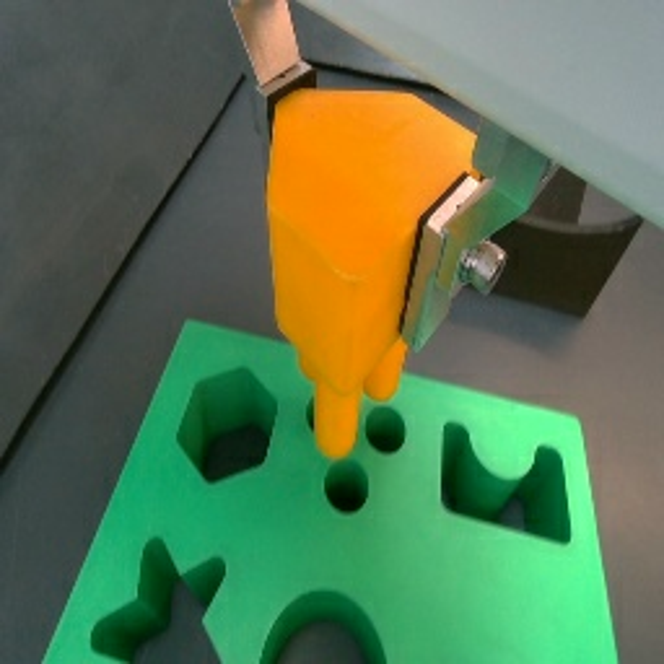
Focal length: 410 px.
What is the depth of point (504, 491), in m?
0.209
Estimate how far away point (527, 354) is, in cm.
30.0
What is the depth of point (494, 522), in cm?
23.7
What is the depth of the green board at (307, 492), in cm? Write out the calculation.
Real span ≈ 23.2 cm
Edge pixels: (115, 492), (590, 492)
Apparent span = 590 − 115 = 475 px
Depth = focal length × real span / apparent span = 410 × 23.2 / 475 = 20.0 cm
